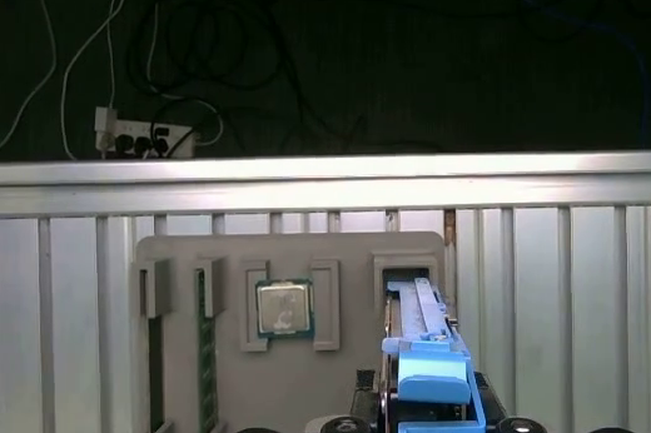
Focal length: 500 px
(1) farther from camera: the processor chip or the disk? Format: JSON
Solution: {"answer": "processor chip"}
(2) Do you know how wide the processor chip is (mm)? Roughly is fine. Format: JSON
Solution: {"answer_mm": 35}
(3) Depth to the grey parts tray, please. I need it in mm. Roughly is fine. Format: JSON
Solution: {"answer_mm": 330}
